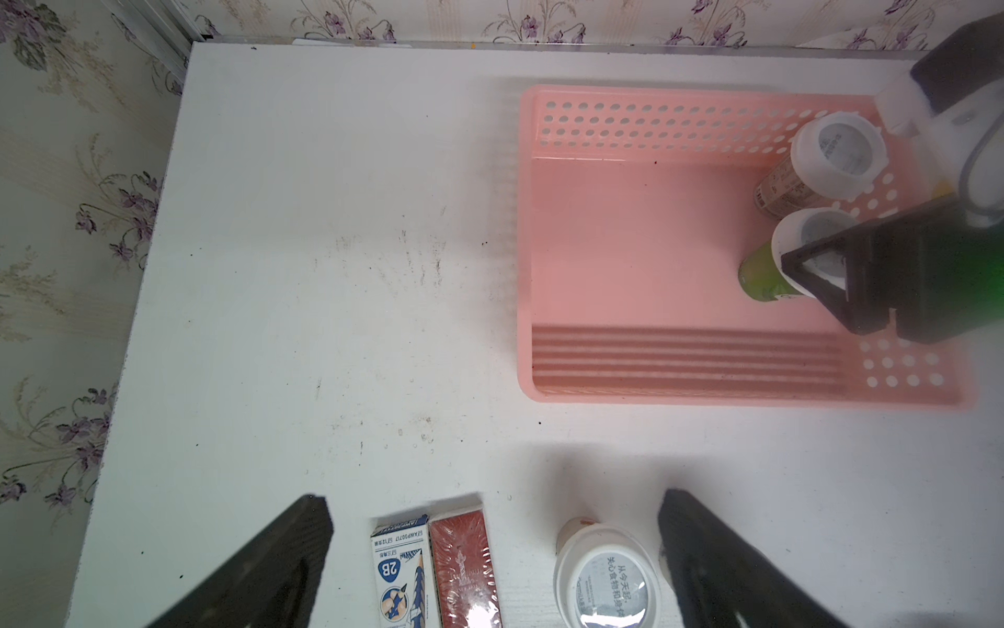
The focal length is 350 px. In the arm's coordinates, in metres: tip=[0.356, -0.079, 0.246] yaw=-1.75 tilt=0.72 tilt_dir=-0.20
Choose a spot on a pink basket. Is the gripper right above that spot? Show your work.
Pink basket: at (643, 166)
Spot straight below the gripper: (491, 435)
Error right in the picture ≈ 0.166 m
Error up in the picture ≈ 0.261 m
Picture right, in the arm's axes = (cos(yaw), sin(yaw)) = (cos(-1.75), sin(-1.75)) = (-0.178, -0.984)
Picture up, in the arm's axes = (-sin(yaw), cos(yaw)) = (0.984, -0.178)
Move = error right × picture right + error up × picture up = 0.166 × (-0.178, -0.984) + 0.261 × (0.984, -0.178) = (0.227, -0.210) m
New position = tip + move = (0.356, -0.079) + (0.227, -0.210) = (0.583, -0.289) m
Length of the move = √(0.227² + (-0.210)²) = 0.309 m
Lined up (within 0.02 m)? 0.309 ≥ 0.02, so no
